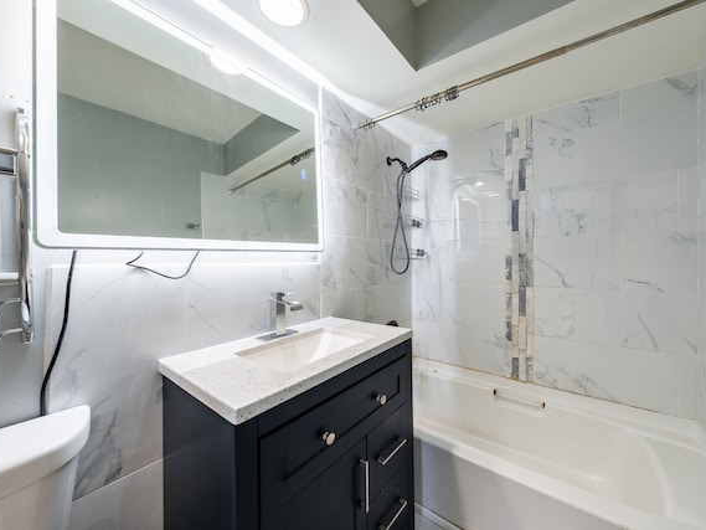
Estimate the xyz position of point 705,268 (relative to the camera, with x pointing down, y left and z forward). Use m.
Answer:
(0.02, -1.62, 1.20)

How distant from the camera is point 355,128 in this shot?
1.63m

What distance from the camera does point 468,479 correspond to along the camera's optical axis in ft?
3.84

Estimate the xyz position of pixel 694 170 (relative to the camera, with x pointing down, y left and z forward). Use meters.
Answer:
(-0.45, -1.64, 1.26)

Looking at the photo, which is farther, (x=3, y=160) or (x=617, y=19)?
(x=617, y=19)

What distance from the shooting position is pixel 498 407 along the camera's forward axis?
1.65 m

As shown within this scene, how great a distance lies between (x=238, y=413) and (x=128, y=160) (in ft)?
2.68

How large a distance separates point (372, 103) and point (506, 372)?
1.90 meters

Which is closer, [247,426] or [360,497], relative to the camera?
[247,426]

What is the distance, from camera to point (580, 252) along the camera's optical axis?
5.01 ft

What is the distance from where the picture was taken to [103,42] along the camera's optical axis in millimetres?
816

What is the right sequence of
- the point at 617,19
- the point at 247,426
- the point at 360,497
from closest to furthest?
the point at 247,426 < the point at 360,497 < the point at 617,19

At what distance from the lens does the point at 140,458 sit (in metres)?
0.83

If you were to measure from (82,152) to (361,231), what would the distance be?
1.21m

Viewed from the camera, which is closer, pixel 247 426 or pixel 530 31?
pixel 247 426

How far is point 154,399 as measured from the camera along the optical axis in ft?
2.80

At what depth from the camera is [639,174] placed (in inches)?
54.4

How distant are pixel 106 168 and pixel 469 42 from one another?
4.67 feet

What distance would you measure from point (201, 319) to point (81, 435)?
0.40 meters

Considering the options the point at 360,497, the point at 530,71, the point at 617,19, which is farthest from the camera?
the point at 530,71

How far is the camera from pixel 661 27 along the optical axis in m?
1.02

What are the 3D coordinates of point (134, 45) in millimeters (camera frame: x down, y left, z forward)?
(-690, 683, 872)

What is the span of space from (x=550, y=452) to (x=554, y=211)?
137 centimetres
